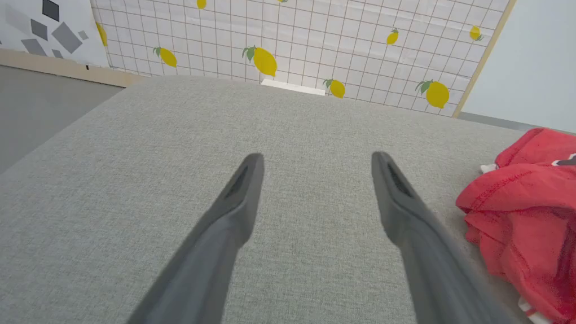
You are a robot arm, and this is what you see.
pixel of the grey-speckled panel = (18,4)
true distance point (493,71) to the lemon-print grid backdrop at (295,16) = 78 centimetres
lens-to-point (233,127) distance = 32 centimetres
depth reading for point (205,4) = 81 centimetres
